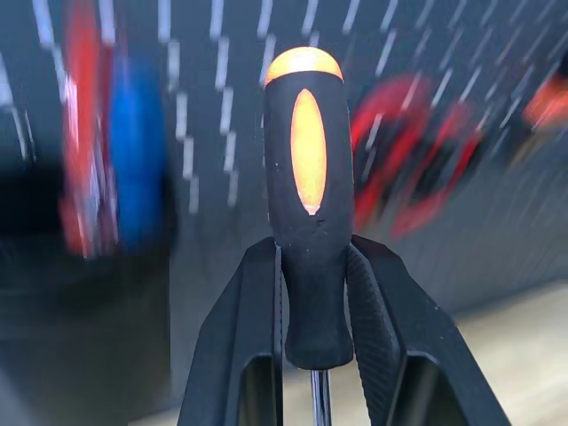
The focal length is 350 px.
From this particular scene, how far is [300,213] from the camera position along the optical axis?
8.8 centimetres

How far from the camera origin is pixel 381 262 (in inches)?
3.10

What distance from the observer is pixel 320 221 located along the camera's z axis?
8.8cm

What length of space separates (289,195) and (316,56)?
1.47 inches

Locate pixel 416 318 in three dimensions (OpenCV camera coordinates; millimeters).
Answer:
(25, 19, 65)

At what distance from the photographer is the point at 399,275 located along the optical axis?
7.5cm

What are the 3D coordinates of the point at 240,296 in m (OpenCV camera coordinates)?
(-0.009, 0.017, 0.070)

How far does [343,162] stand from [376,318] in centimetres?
4.0

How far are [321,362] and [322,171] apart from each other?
0.165ft

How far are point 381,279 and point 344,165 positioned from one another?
3.2cm

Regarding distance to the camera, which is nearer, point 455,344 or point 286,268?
point 455,344

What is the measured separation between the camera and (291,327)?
95 millimetres

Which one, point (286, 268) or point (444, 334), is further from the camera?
point (286, 268)

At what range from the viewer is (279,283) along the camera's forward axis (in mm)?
74

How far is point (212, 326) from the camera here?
66mm

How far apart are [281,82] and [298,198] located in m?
0.030

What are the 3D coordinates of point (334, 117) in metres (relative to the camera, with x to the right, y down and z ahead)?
(0.013, -0.025, 0.089)

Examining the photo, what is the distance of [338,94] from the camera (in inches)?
3.59

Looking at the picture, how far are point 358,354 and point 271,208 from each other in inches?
1.66

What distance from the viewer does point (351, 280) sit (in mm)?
88
